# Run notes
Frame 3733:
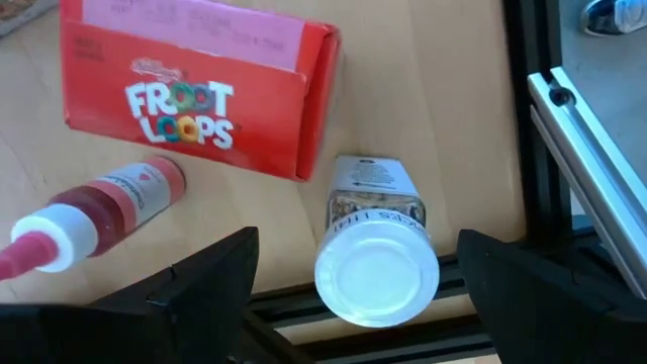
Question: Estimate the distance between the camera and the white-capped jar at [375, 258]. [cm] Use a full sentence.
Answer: By my estimate, the white-capped jar at [375, 258] is 11.2 centimeters from the camera.

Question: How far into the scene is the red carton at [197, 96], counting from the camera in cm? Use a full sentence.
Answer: The red carton at [197, 96] sits 8.3 centimeters from the camera.

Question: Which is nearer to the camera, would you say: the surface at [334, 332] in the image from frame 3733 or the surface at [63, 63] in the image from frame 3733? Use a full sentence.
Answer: Comparing the surface at [334, 332] in the image from frame 3733 and the surface at [63, 63] in the image from frame 3733, the smaller distance from the camera belongs to the surface at [63, 63] in the image from frame 3733.

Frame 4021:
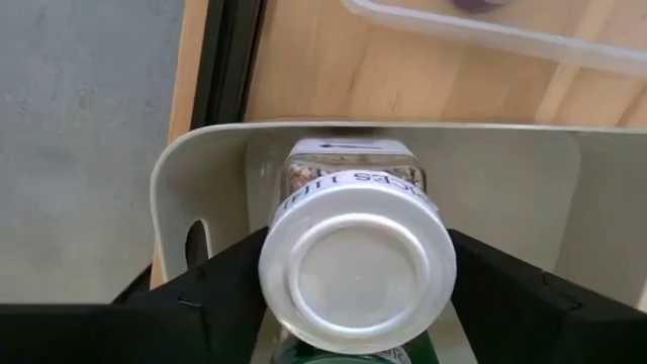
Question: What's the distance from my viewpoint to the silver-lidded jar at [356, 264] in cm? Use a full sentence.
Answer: The camera sees the silver-lidded jar at [356, 264] at a depth of 7.4 centimeters.

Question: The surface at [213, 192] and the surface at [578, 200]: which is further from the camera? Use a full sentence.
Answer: In this photo, of the surface at [213, 192] and the surface at [578, 200], the more distant one is the surface at [578, 200].

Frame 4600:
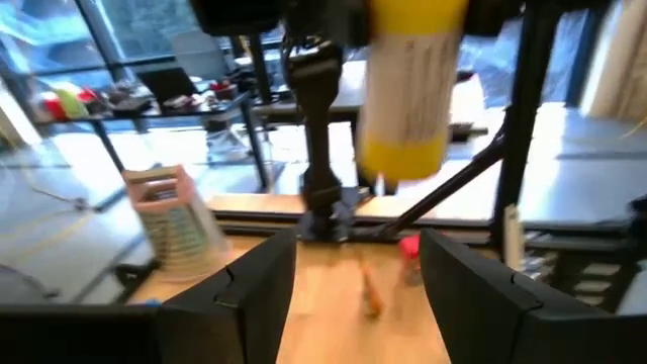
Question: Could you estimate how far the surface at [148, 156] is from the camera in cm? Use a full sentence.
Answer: The z-distance from the camera to the surface at [148, 156] is 332.9 centimeters.

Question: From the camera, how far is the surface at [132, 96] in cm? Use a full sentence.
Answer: Measured from the camera, the surface at [132, 96] is 249.7 centimeters away.

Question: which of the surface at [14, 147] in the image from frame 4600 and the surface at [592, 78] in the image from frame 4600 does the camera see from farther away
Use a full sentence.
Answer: Of the surface at [14, 147] in the image from frame 4600 and the surface at [592, 78] in the image from frame 4600, the camera is farther from the surface at [14, 147] in the image from frame 4600.

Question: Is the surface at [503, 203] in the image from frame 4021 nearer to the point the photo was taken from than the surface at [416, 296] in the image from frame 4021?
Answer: no

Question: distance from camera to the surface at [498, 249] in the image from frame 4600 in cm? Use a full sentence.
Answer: Measured from the camera, the surface at [498, 249] in the image from frame 4600 is 63.3 centimeters away.

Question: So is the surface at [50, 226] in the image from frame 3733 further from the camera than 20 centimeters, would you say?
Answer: no

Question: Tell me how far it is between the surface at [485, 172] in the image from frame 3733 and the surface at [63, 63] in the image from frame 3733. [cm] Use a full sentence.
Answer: The surface at [485, 172] in the image from frame 3733 and the surface at [63, 63] in the image from frame 3733 are 21.6 centimeters apart.

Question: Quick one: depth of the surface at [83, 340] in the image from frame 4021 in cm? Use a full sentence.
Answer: The z-distance from the camera to the surface at [83, 340] in the image from frame 4021 is 3.6 centimeters.

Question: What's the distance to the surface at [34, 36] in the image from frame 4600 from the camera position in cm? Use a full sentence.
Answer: The surface at [34, 36] in the image from frame 4600 is at a depth of 339.6 centimeters.

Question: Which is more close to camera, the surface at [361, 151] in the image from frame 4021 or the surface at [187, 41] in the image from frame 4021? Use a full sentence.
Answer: Out of the surface at [361, 151] in the image from frame 4021 and the surface at [187, 41] in the image from frame 4021, closest to the camera is the surface at [361, 151] in the image from frame 4021.

